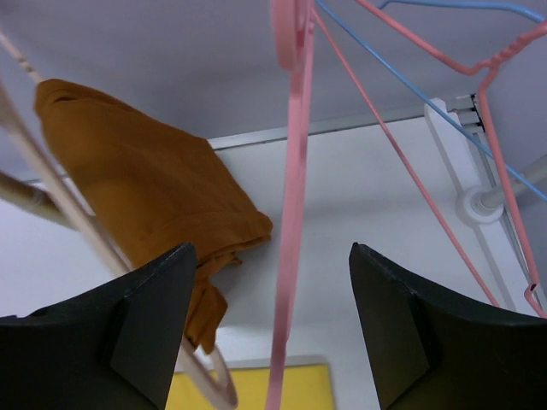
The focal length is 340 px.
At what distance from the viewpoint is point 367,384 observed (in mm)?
451

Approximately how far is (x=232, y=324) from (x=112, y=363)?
0.435m

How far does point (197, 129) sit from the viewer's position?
55.9 centimetres

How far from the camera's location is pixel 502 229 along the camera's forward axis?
480 millimetres

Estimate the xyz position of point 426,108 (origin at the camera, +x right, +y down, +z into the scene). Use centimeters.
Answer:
(25.9, -15.8, 55.8)

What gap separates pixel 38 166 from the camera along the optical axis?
180 millimetres

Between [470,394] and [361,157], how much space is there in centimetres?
51.5

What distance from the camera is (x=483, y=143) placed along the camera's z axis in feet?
1.842

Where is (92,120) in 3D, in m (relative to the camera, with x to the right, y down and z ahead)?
(-0.157, -0.074, 0.295)

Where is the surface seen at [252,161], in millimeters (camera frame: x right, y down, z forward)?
(-30, -70, 564)

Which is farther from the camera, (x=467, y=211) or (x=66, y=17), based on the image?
(x=467, y=211)

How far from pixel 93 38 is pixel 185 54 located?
3.92 inches

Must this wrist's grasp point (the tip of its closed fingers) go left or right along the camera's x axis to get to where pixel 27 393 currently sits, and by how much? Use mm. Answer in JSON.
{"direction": "left", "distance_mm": 40}

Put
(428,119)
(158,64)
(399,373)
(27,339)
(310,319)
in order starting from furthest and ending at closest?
(428,119)
(310,319)
(158,64)
(399,373)
(27,339)

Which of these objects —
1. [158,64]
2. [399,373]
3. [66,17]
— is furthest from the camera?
[158,64]

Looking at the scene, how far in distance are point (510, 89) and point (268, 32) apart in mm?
395

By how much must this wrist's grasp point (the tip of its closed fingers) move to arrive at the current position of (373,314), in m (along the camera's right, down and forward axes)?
(0.035, 0.017, -0.036)

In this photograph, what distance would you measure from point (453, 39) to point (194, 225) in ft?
1.405

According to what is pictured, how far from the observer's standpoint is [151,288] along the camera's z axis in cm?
9.9

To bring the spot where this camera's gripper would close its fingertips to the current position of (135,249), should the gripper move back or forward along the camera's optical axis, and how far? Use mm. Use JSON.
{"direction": "forward", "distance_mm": 108}

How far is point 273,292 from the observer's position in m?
0.496

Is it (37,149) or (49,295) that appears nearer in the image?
(37,149)

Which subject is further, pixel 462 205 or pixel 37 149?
pixel 462 205

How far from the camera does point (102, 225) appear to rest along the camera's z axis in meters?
0.269

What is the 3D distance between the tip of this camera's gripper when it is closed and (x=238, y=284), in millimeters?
372

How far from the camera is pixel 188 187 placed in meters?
0.338

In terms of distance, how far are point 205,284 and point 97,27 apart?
298 mm
